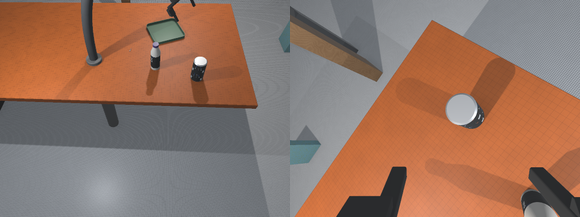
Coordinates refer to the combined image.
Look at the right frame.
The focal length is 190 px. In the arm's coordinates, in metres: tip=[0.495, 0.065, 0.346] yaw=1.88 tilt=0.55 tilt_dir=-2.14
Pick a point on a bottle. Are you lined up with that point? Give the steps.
Bottle: at (535, 205)
Spot straight below the gripper: (496, 150)
Error right in the image: about 0.063 m
Error up in the image: about -0.083 m
Image right, in the arm's axes = (cos(yaw), sin(yaw)) = (cos(1.88), sin(1.88)) = (-0.304, 0.953)
Image up, in the arm's axes = (-sin(yaw), cos(yaw)) = (-0.953, -0.304)
Move = error right * image right + error up * image up = 0.063 * (-0.304, 0.953) + (-0.083) * (-0.953, -0.304) = (0.060, 0.085) m
New position = tip + move = (0.495, 0.065) + (0.060, 0.085) = (0.555, 0.150) m
Length of the move = sqrt(0.060^2 + 0.085^2) = 0.104 m
Lined up (within 0.02 m)? 0.104 >= 0.02, so no
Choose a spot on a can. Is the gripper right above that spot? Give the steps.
Can: at (464, 111)
Spot straight below the gripper: (496, 150)
Error right in the image: about -0.050 m
Error up in the image: about 0.079 m
Image right, in the arm's axes = (cos(yaw), sin(yaw)) = (cos(1.88), sin(1.88)) = (-0.304, 0.953)
Image up, in the arm's axes = (-sin(yaw), cos(yaw)) = (-0.953, -0.304)
Move = error right * image right + error up * image up = -0.050 * (-0.304, 0.953) + 0.079 * (-0.953, -0.304) = (-0.060, -0.072) m
New position = tip + move = (0.495, 0.065) + (-0.060, -0.072) = (0.435, -0.007) m
Length of the move = sqrt((-0.060)^2 + (-0.072)^2) = 0.094 m
Lined up (within 0.02 m)? 0.094 >= 0.02, so no
